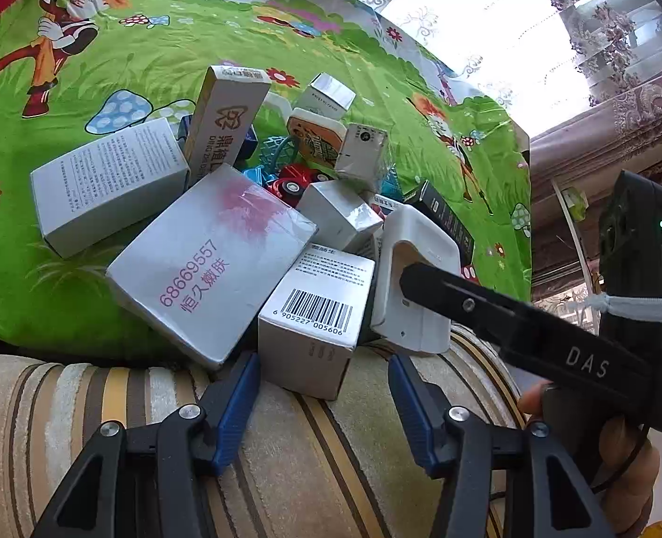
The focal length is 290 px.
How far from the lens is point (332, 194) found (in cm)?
16.2

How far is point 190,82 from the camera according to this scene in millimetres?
186

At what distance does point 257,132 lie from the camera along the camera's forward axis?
0.209 meters

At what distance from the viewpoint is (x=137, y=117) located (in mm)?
151

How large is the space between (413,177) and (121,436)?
339 millimetres

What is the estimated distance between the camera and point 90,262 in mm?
116

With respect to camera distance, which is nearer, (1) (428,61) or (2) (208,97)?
(2) (208,97)

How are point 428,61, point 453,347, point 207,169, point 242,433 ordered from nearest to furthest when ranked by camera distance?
point 242,433
point 207,169
point 453,347
point 428,61

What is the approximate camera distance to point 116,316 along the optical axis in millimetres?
118

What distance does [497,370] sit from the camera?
0.638 feet

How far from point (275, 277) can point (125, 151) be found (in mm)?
102

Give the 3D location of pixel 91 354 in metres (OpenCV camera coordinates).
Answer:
(-0.125, 0.044, 0.108)

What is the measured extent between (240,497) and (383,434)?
0.068m

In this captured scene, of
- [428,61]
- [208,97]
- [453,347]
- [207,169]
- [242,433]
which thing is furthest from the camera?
[428,61]

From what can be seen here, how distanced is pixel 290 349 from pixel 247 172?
0.116 metres

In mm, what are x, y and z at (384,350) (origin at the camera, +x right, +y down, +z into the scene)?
(33, 49, 170)

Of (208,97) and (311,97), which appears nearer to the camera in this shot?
(208,97)

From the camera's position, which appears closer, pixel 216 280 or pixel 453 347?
pixel 216 280

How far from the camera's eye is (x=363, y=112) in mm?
311

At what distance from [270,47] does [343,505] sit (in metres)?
0.411

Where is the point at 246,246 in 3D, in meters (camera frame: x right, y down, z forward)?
(-0.040, -0.011, 0.134)

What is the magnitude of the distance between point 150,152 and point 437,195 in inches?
9.25

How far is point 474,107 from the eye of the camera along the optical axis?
1.718 ft
